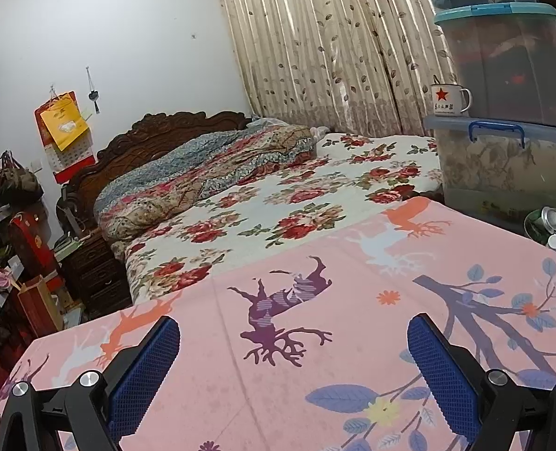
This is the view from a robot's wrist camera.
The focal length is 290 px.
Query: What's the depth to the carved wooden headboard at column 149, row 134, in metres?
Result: I'd estimate 2.08 m.
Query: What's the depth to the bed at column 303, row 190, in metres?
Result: I'd estimate 1.17 m.
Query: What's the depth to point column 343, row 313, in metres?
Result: I'd estimate 0.37 m.
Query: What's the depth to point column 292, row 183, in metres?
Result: I'd estimate 1.31 m.
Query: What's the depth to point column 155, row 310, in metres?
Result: I'd estimate 0.51 m.
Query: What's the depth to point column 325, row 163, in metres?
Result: I'd estimate 1.50 m.
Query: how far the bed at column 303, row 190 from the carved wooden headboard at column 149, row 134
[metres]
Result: Just about 1.58 m.
